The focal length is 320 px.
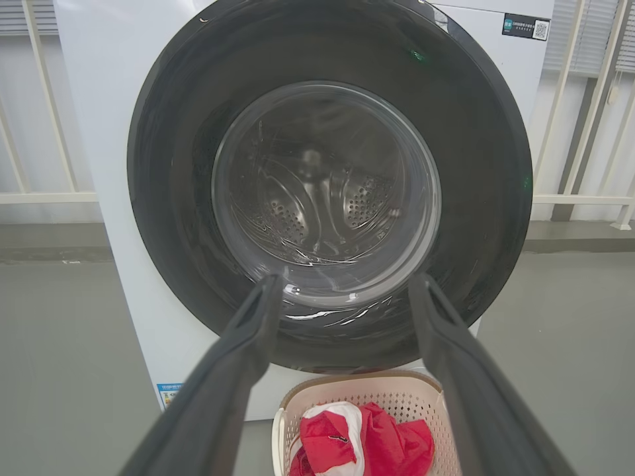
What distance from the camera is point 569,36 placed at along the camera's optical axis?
49.82 inches

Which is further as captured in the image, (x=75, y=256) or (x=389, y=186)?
(x=75, y=256)

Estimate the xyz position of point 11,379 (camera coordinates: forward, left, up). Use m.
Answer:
(0.816, 0.759, -0.351)

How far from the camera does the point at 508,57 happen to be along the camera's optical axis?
16.37 inches

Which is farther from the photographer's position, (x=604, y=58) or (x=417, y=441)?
(x=604, y=58)

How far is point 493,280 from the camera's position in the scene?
0.40m

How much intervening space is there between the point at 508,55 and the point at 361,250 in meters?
0.35

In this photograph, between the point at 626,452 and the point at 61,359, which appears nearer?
the point at 626,452

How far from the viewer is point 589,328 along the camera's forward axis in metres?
0.91

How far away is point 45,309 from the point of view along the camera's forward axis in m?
1.11

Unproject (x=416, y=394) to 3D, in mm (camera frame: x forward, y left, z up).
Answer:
(591, -194, -305)

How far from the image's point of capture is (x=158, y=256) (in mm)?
471

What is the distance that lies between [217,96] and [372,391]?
557 millimetres

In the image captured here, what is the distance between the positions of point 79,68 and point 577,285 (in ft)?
5.15

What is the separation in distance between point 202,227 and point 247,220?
0.225 feet

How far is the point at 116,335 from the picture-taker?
95.9cm

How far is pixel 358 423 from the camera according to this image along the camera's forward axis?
44.4cm
